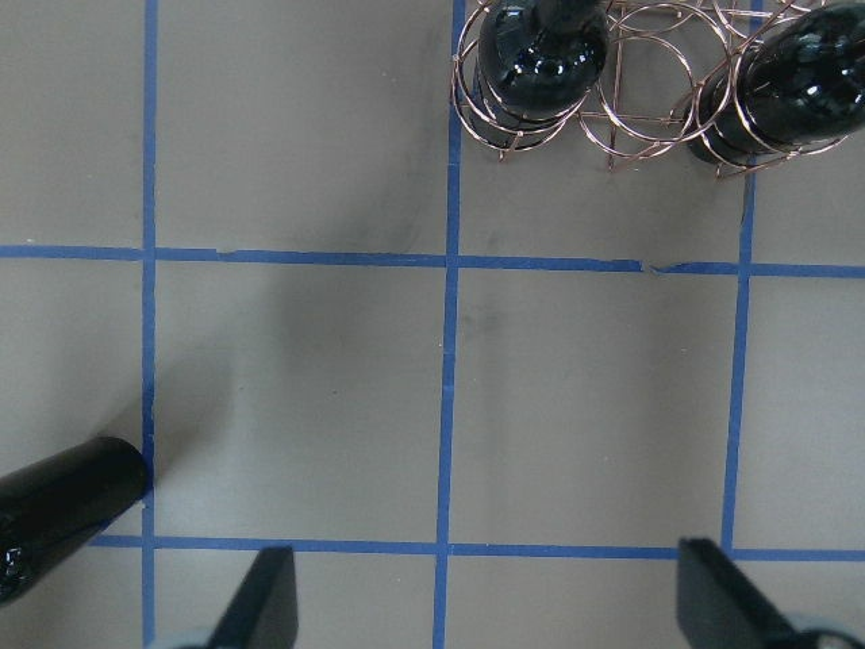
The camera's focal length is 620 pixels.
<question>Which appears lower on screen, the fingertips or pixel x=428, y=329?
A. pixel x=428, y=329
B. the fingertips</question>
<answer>B</answer>
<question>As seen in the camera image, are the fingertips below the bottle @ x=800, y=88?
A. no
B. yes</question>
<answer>B</answer>
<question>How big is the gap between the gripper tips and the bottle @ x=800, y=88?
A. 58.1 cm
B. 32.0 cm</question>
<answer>B</answer>
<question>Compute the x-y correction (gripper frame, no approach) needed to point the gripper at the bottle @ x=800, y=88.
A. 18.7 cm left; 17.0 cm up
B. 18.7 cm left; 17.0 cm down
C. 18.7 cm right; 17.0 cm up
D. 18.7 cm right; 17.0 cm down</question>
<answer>C</answer>
